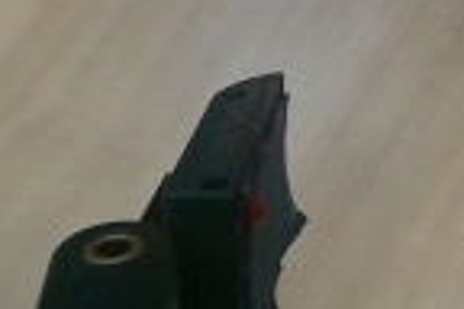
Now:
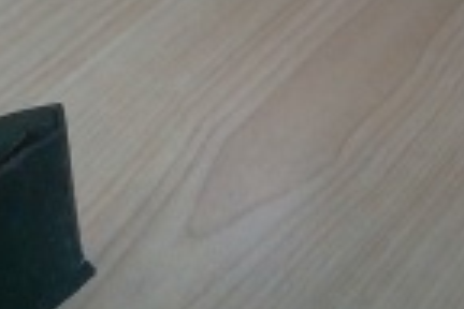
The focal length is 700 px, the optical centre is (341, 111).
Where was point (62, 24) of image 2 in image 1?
[323, 191]
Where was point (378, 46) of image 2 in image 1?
out of view
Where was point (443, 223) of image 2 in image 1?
out of view
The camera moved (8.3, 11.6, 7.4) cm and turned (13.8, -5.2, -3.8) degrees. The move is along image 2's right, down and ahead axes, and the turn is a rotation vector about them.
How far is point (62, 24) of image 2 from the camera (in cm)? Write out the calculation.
In image 1: (323, 191)
Lens distortion: small
Corrected for the turn = (323, 191) rotated by (-13.8, 5.2, 3.8) degrees = (376, 371)
Shift in y = 371 - 24 = 347 px
Pixels from centre = 371 - 111 = 260 px
Depth = (focal length * move down - pixels from centre * move ahead) / shift = (700 * 11.6 - 260 * 7.4) / 347 = (8120 - 1924) / 347 = 6196 / 347 = 17.9 cm
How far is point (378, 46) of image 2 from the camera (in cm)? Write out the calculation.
In image 1: out of view, so can't triangulate
Depth ≈ 16.9 cm
